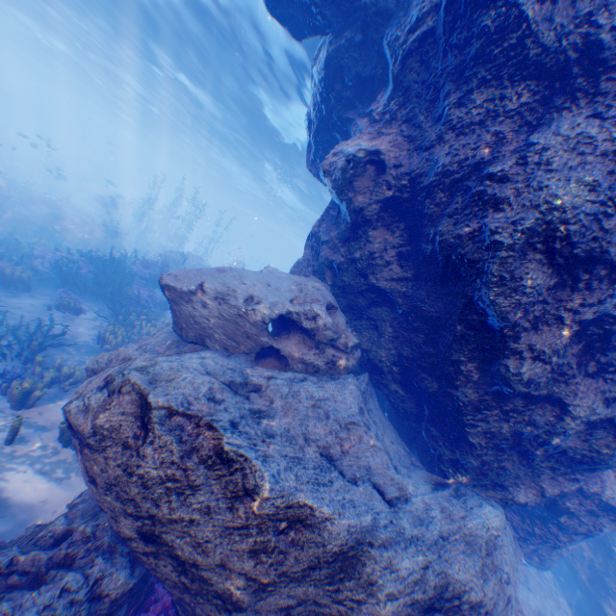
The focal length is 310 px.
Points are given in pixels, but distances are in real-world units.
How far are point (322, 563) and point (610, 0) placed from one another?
268 inches

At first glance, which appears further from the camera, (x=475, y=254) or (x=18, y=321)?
(x=18, y=321)

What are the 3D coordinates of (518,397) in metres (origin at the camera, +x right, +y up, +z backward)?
(2.92, -1.24, -4.28)

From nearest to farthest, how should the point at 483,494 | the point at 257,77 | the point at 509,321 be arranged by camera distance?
the point at 509,321 → the point at 483,494 → the point at 257,77

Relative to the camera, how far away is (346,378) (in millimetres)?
5996

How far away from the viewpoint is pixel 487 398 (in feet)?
14.9

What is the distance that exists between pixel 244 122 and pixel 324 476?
22391mm

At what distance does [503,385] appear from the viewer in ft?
13.9

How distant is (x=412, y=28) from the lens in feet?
15.8

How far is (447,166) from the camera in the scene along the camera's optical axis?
14.6ft

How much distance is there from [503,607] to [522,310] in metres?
4.26

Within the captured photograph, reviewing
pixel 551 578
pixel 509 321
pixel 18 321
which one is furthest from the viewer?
pixel 551 578

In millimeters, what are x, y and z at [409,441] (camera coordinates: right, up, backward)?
(2279, -2992, -6914)

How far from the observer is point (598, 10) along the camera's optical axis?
3.25 meters

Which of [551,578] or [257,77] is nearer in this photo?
[551,578]

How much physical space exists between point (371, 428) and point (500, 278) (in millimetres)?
3349

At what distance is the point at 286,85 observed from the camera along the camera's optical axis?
13.9 metres

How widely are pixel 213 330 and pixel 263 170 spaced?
26.1m

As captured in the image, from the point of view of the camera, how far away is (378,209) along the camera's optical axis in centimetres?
558

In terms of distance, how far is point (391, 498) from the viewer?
14.1 ft

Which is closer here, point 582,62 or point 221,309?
point 582,62

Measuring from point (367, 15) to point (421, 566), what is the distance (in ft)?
27.7

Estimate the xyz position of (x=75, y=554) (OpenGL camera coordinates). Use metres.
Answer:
(-2.70, -2.86, -3.57)
